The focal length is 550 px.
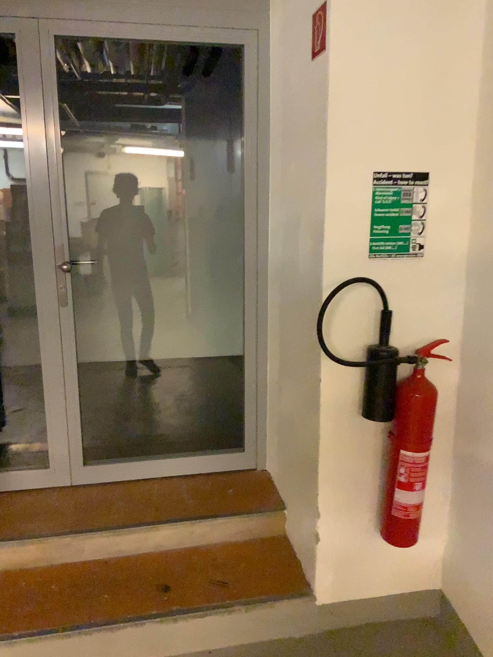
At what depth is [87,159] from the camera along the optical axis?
14.5 feet

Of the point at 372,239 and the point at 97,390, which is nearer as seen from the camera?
the point at 372,239

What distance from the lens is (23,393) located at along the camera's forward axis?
4.59 metres

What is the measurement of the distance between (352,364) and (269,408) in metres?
0.80

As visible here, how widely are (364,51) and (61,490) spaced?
2.19m

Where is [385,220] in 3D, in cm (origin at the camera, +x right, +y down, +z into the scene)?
(47, -34, 183)

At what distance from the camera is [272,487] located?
256 centimetres

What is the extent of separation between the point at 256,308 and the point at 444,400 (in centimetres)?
97

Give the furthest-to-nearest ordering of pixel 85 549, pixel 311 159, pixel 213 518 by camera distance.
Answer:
pixel 213 518, pixel 85 549, pixel 311 159

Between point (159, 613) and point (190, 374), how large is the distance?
2.60 meters

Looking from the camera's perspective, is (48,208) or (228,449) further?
(228,449)

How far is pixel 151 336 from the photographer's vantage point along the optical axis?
188 inches

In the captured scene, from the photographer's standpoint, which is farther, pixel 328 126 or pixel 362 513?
pixel 362 513

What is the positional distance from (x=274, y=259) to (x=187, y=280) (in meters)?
2.46

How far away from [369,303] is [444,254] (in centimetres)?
31

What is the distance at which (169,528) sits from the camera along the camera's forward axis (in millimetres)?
2326

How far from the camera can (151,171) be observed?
14.8ft

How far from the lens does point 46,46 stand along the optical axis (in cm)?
223

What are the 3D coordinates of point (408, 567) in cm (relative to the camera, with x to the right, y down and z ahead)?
(63, 95, 213)

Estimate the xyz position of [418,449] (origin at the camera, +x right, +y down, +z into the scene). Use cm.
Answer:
(58, 43, 185)

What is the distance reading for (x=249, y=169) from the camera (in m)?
2.54

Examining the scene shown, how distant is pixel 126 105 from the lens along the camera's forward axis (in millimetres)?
4367

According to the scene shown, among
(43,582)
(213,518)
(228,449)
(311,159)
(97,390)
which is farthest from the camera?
(97,390)
